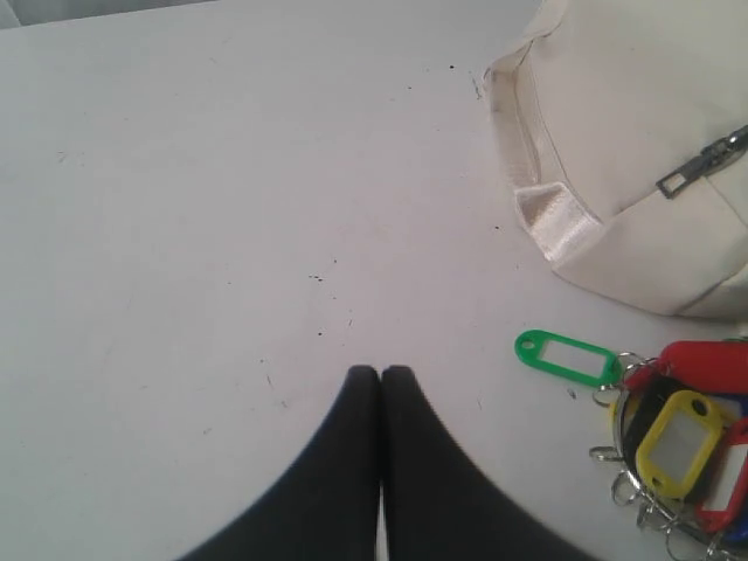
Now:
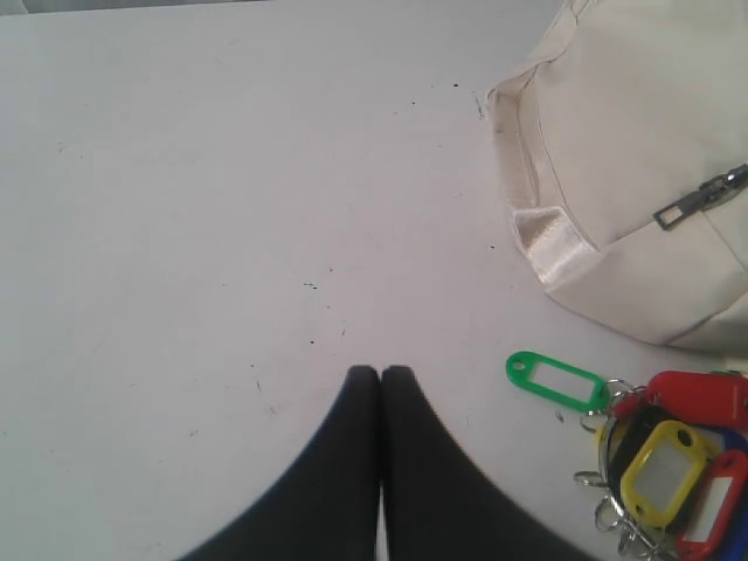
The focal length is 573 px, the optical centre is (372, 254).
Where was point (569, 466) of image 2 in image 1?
[584, 443]
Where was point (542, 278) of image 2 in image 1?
[548, 256]
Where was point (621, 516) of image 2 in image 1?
[638, 489]
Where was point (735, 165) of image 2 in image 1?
[737, 127]
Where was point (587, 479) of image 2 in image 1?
[602, 455]
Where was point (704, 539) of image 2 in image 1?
[723, 507]
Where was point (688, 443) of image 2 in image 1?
[704, 412]
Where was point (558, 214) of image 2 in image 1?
[559, 190]
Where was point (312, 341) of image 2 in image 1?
[320, 333]
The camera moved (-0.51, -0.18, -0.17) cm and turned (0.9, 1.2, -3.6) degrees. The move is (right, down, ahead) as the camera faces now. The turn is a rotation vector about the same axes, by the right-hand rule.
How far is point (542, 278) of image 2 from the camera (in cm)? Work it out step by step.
In image 1: (548, 256)
Lens distortion: small
With the camera's turn undone = (548, 256) rotated by (-0.9, -1.2, 3.6) degrees = (534, 276)
Shift in x = 534 - 542 = -8 px, too small to triangulate
Estimated depth ≈ 31.4 cm
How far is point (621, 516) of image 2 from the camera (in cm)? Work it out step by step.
In image 1: (638, 489)
Lens distortion: small
With the camera's turn undone = (638, 489) rotated by (-0.9, -1.2, 3.6) degrees = (610, 513)
Shift in x = 610 - 621 = -11 px
Pixels from centre = 610 - 372 = 238 px
Depth = (focal length * move right - pixels from centre * move ahead) / shift = (573 * (-0.51) - 238 * (-0.17)) / (-11) = (-292.23 - (-40.46)) / (-11) = -251.77 / (-11) = 22.9 cm
